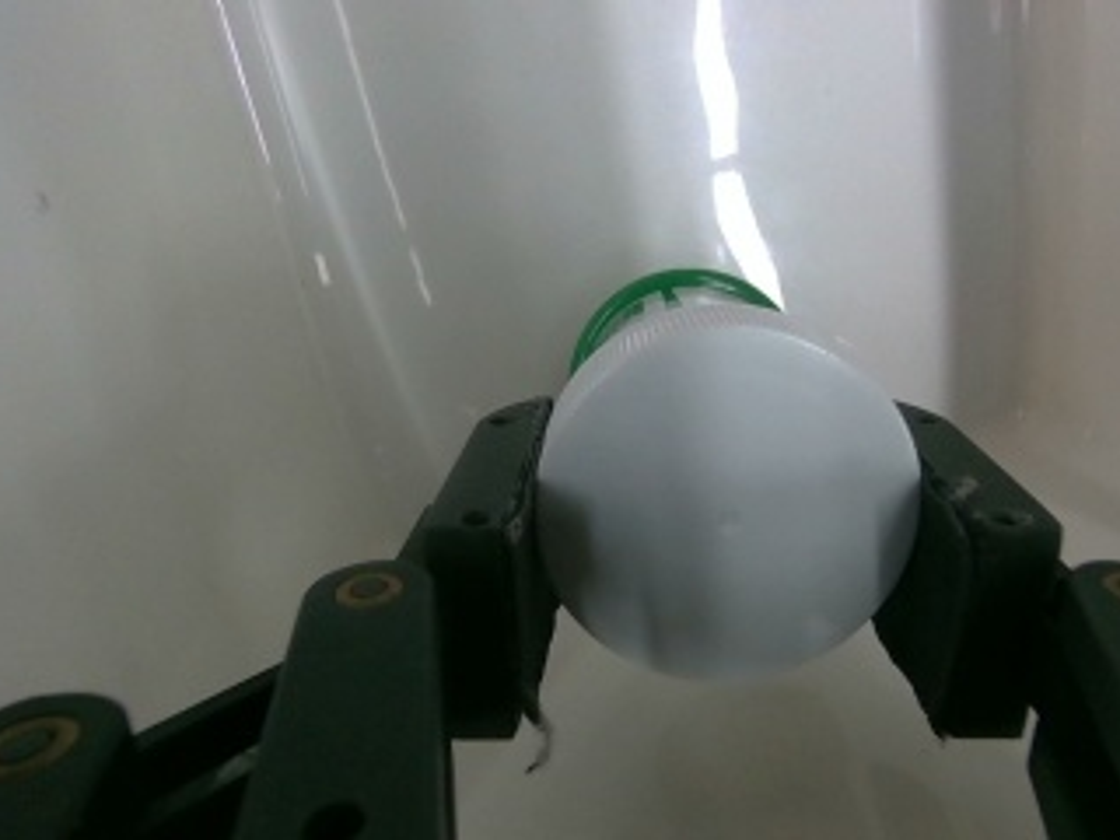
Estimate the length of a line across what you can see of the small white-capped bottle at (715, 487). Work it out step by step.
True size ≈ 4.1 cm
Edges: (602, 638), (825, 342)
Size in pixels = √((825 − 602)² + (638 − 342)²) = 371 px
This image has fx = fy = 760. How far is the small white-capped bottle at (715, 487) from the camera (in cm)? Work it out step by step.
Depth = focal length × true size / size in pixels = 760 × 4.1 / 371 = 8.4 cm
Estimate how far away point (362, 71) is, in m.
0.14
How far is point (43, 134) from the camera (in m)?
0.13
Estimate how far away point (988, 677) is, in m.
0.07
